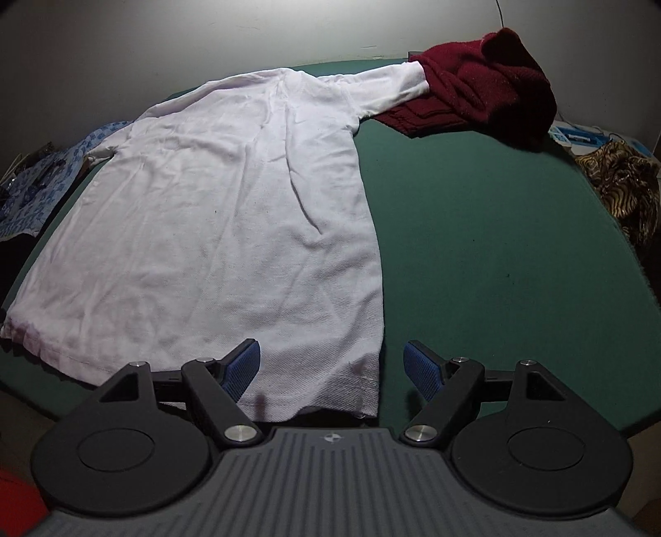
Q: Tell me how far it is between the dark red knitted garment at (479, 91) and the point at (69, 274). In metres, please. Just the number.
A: 0.555
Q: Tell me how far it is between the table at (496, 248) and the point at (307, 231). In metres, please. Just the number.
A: 0.151
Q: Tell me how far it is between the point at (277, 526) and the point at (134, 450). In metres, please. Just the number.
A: 0.033
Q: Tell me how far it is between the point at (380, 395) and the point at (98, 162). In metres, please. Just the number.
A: 0.627
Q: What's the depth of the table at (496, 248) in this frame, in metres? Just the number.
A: 0.224
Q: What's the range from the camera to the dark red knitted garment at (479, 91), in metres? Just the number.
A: 0.332
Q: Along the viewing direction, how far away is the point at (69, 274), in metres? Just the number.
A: 0.249
